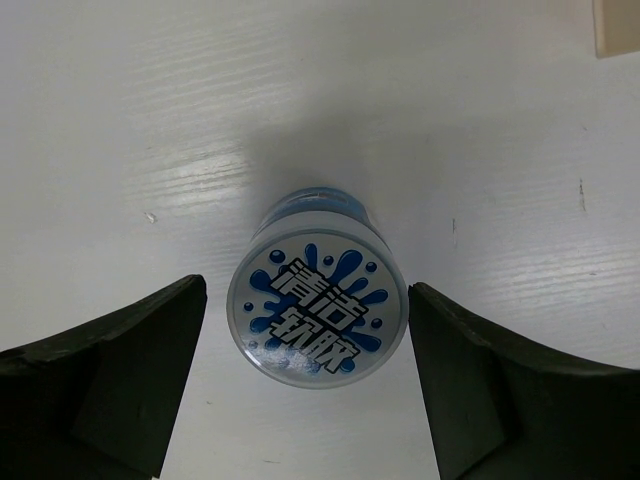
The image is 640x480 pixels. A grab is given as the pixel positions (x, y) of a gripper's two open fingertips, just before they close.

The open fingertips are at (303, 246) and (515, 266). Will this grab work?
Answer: No

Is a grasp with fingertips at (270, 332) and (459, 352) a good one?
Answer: No

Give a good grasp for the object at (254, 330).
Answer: [[216, 273], [419, 284]]

